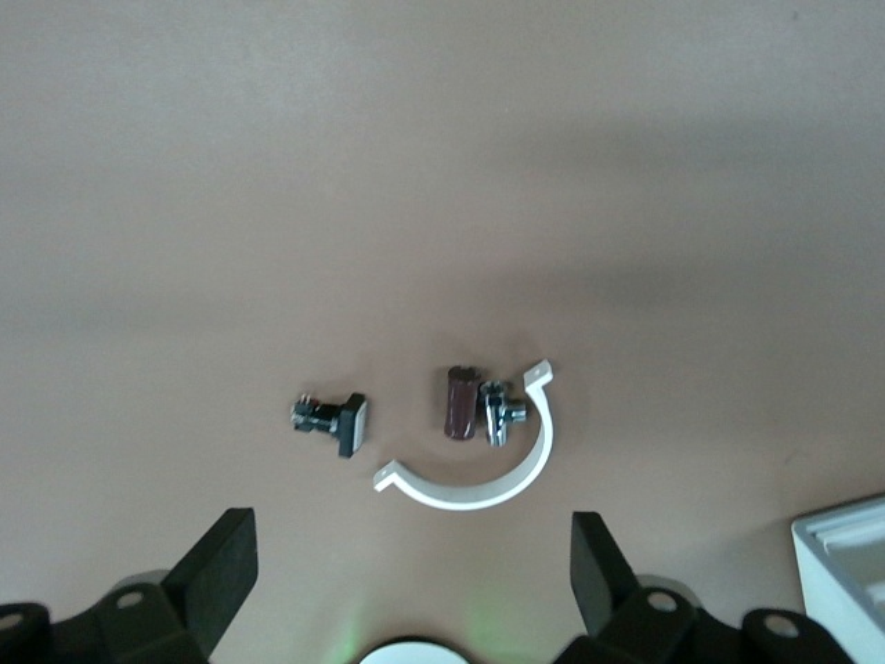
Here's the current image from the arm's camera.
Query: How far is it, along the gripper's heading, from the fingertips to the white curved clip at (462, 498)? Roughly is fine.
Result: Along where the gripper points, the separation between its tips and the white curved clip at (462, 498) is 34 cm.
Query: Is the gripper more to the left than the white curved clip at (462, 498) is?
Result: Yep.
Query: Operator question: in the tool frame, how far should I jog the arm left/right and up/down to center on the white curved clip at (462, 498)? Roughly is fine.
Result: The sideways and vertical offset from the gripper's axis to the white curved clip at (462, 498) is 2 cm to the right and 12 cm down.
